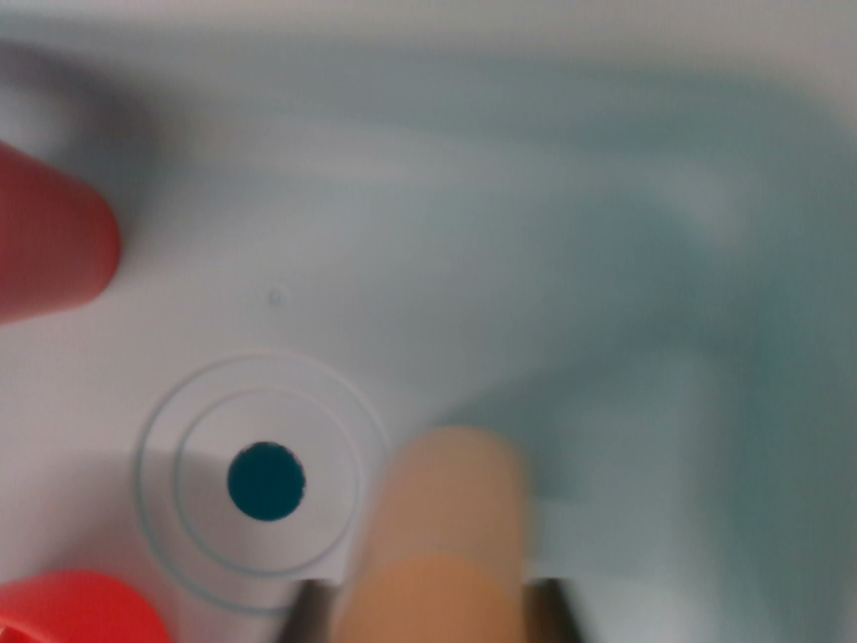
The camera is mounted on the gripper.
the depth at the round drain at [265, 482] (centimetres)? 18.6 cm
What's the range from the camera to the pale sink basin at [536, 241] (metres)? 0.178 m
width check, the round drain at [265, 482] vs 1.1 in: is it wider yes
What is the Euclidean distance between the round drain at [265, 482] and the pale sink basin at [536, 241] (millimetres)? 81 mm
